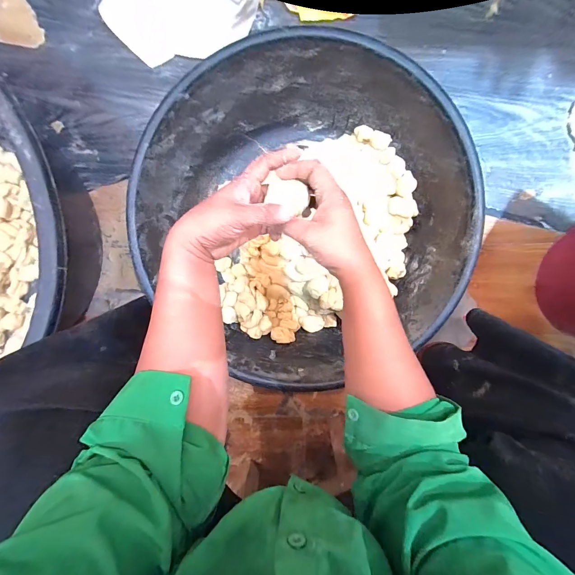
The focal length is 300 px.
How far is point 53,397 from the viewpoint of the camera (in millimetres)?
308

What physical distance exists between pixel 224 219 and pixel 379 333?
7.50 inches

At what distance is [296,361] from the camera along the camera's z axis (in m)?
0.549

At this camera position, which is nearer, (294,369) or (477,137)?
(294,369)

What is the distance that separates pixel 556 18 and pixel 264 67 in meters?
0.566

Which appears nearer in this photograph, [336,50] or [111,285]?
[336,50]

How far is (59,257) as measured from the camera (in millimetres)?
394

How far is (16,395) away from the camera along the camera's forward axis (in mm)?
277

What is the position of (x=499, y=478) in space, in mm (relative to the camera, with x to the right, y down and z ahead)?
(190, 171, 266)

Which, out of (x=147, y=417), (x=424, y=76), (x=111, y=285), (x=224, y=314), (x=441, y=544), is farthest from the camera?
(x=111, y=285)

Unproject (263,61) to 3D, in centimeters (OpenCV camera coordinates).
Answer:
(-3.7, -35.7, 46.8)

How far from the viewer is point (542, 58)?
22.59 inches

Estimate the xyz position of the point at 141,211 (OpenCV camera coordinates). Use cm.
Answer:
(-24.0, -12.5, 48.8)

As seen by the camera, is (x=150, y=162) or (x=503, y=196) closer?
(x=150, y=162)

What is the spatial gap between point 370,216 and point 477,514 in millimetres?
463

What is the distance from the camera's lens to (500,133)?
595 millimetres

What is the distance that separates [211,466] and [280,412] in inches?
17.31

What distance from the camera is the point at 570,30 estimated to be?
56.2 cm

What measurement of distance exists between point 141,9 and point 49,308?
1.971 ft

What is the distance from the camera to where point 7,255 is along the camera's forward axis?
23.47 inches

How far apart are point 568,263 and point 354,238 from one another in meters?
0.527

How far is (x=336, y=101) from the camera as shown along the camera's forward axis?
1.770 feet

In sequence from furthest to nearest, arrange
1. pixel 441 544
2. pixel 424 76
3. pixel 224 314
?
pixel 224 314
pixel 424 76
pixel 441 544
